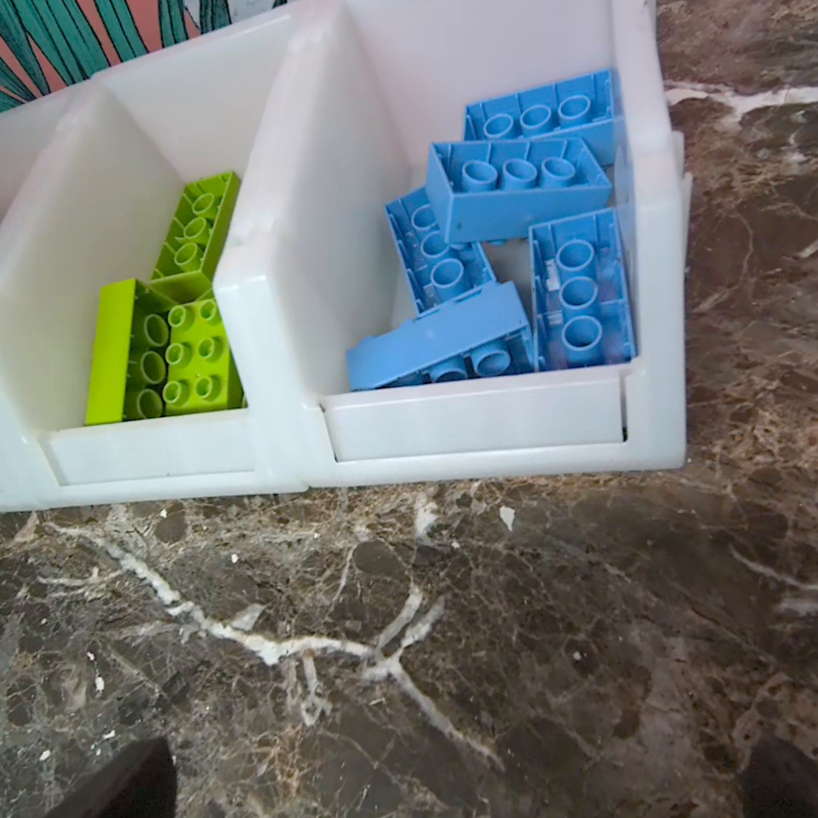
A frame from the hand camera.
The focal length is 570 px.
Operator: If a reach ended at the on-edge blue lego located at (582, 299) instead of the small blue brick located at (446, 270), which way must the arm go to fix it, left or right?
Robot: Left
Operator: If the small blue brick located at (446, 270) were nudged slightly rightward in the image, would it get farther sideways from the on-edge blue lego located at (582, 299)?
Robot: No
